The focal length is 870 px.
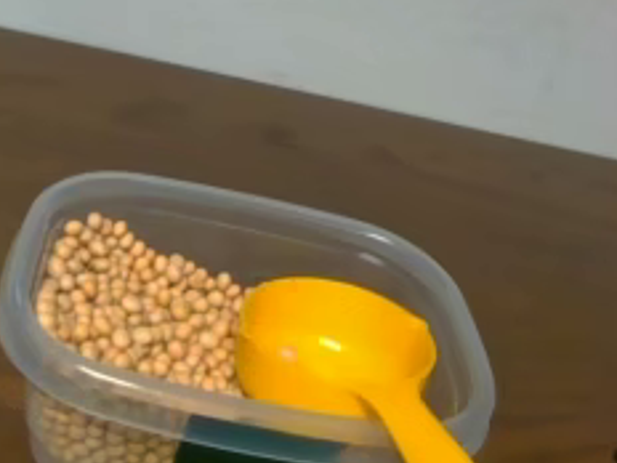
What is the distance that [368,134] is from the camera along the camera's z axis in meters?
0.60

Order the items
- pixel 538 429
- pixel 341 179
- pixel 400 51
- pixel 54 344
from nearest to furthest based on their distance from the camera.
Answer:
1. pixel 54 344
2. pixel 538 429
3. pixel 341 179
4. pixel 400 51

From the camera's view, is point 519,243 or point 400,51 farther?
point 400,51

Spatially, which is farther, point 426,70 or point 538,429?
point 426,70

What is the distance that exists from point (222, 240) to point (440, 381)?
0.10 metres

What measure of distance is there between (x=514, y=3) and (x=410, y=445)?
44.3cm

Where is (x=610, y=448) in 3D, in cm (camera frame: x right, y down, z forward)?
(12.8, 9.4, 40.6)

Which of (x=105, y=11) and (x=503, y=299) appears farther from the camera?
(x=105, y=11)

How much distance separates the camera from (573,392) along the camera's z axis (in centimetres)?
43.1

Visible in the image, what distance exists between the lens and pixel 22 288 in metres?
0.25

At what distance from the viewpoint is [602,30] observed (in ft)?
2.10

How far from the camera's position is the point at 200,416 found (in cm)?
24.4

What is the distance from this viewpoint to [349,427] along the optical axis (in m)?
0.26

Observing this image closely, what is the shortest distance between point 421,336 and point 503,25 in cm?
38.4

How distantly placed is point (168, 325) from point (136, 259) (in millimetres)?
31

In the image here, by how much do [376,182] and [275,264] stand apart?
0.726 ft

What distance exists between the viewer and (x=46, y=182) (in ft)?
1.43

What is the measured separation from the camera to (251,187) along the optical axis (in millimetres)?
496

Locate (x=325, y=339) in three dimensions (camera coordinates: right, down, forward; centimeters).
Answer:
(0.4, 3.6, 29.7)

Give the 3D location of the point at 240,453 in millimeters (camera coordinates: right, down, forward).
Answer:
(-20, 64, 252)

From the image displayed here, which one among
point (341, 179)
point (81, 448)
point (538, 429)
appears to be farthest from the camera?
point (341, 179)

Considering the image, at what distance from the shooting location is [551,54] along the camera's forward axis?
646mm

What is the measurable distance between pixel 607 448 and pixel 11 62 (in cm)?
40.0
